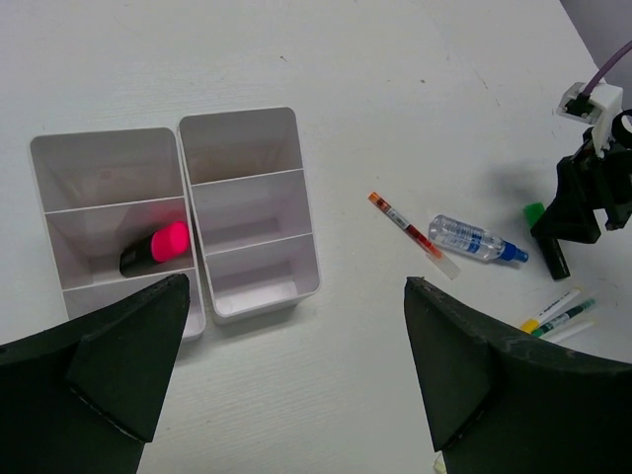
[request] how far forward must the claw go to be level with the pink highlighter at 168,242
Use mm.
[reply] The along-axis distance from the fingertips to the pink highlighter at 168,242 works out to 105 millimeters.
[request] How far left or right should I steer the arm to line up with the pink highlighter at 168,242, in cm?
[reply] Measured left/right from the fingertips, the pink highlighter at 168,242 sits 10.3 centimeters left.
